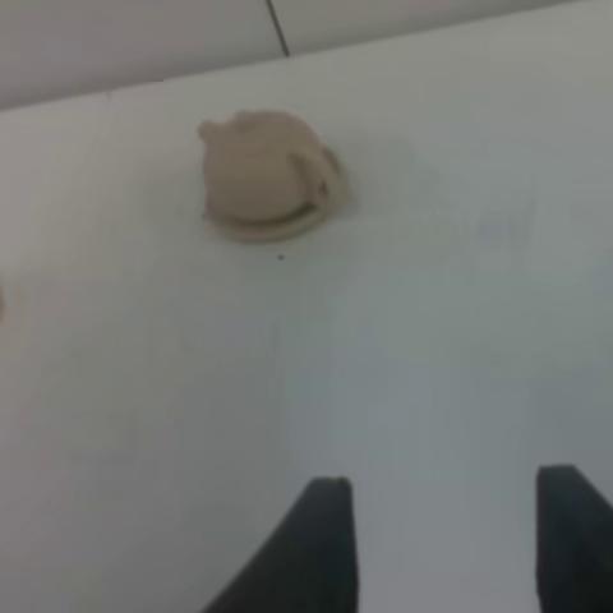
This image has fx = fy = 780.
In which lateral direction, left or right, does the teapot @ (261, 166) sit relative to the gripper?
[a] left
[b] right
[a] left
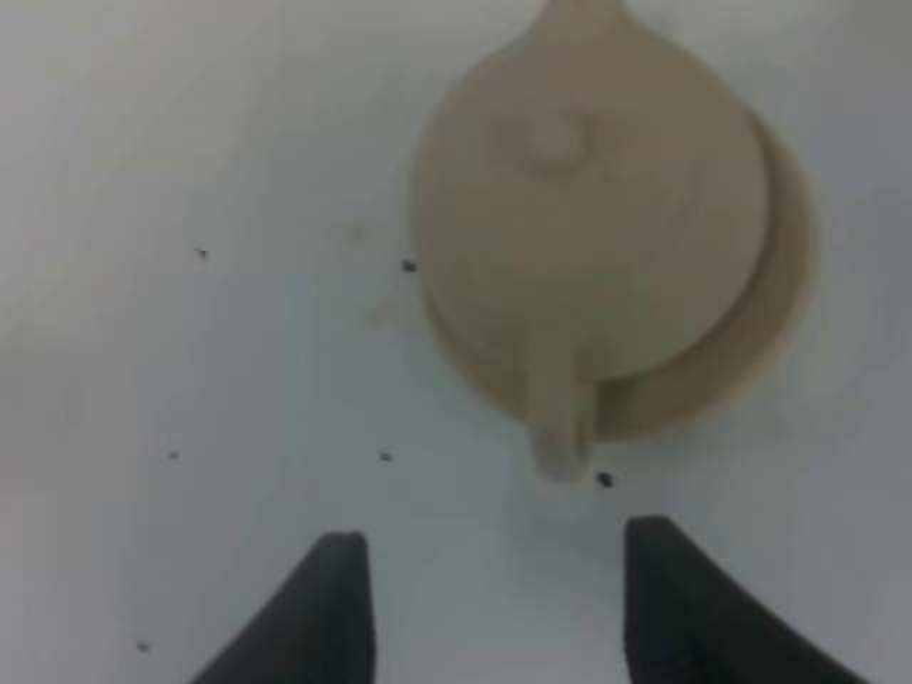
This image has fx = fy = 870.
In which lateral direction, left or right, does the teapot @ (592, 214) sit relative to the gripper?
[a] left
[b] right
[b] right
